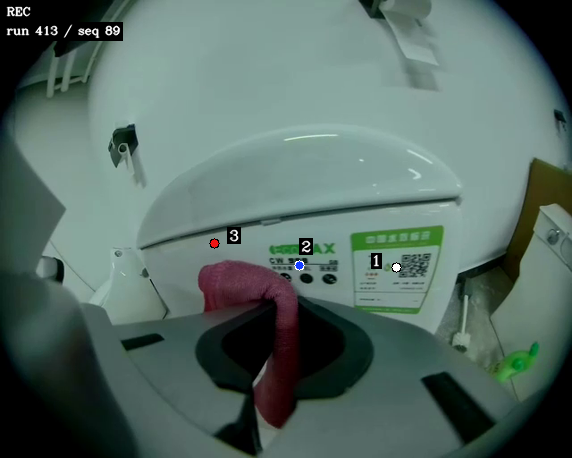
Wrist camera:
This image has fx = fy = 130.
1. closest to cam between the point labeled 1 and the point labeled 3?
The point labeled 1.
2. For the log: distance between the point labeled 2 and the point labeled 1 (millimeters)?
59mm.
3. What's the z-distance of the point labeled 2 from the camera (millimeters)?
87mm.
